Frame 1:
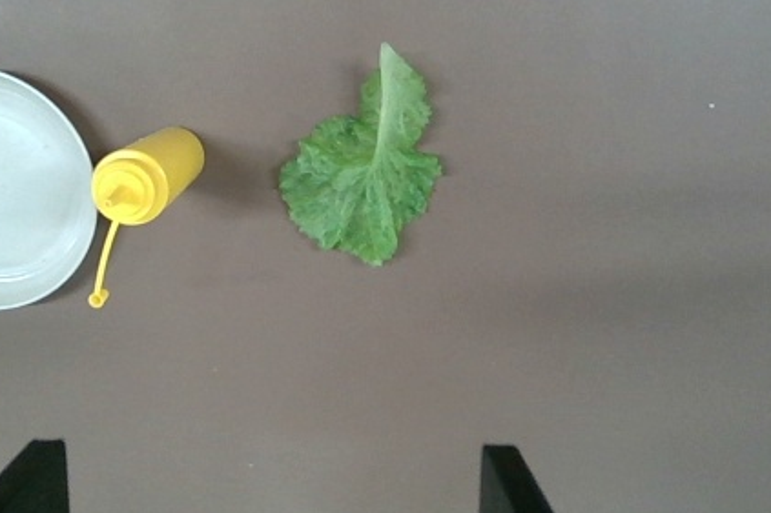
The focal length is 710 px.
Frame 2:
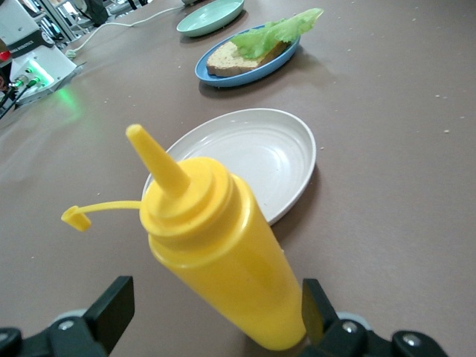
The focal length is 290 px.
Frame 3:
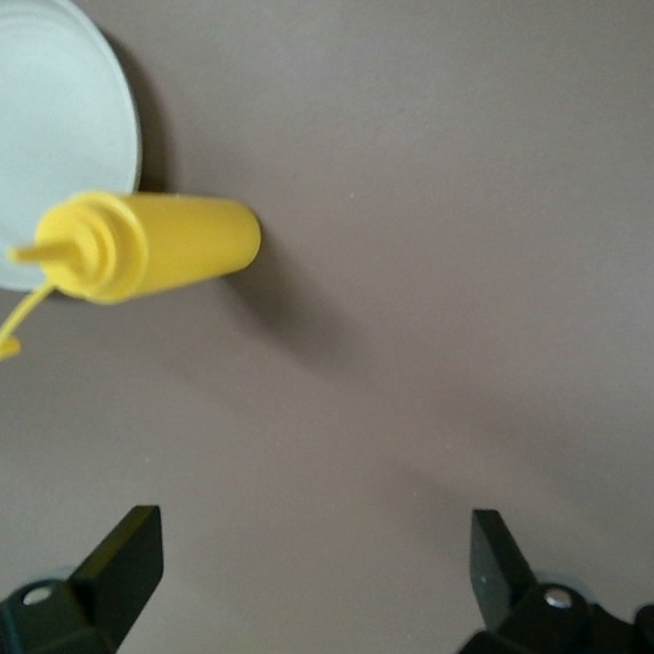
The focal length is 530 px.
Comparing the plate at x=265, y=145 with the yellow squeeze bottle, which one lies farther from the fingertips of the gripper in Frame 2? plate
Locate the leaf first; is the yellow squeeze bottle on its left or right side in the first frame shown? left
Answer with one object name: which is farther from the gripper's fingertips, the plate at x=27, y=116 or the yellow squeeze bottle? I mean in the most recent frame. plate
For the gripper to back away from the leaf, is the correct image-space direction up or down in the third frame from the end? down
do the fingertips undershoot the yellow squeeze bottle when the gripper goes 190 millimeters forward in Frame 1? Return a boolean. true
